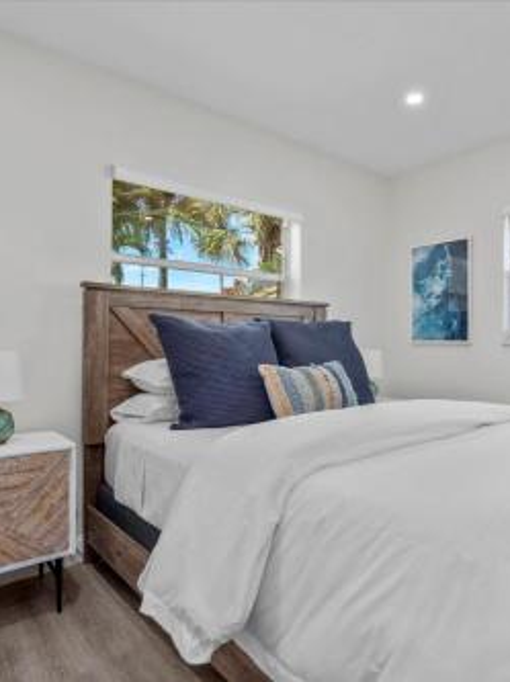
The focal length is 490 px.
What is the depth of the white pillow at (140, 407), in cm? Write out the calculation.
Endpoints: (111, 409), (179, 412)
True size ~ 32.4 cm
Apparent size = sqrt((179 - 111)**2 + (412 - 409)**2) = 68 px
Distance = focal length * true size / apparent size = 490 * 32.4 / 68 = 233.5 cm
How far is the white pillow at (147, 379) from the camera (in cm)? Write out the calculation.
Endpoints: (121, 376), (171, 376)
True size ~ 24.2 cm
Apparent size = 171 - 121 = 50 px
Distance = focal length * true size / apparent size = 490 * 24.2 / 50 = 237.2 cm
